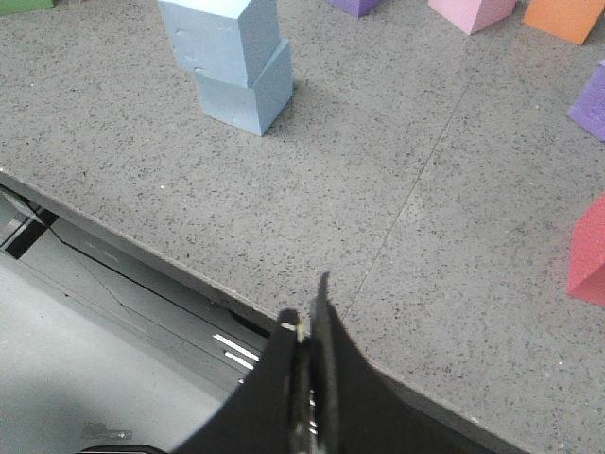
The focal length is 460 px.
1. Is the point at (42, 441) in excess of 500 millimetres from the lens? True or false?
True.
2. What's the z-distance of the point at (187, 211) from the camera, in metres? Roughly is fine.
0.36
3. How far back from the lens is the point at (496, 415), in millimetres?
283
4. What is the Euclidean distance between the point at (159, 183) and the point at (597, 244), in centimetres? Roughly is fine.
32
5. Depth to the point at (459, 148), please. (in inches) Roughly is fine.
15
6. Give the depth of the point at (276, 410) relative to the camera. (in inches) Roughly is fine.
3
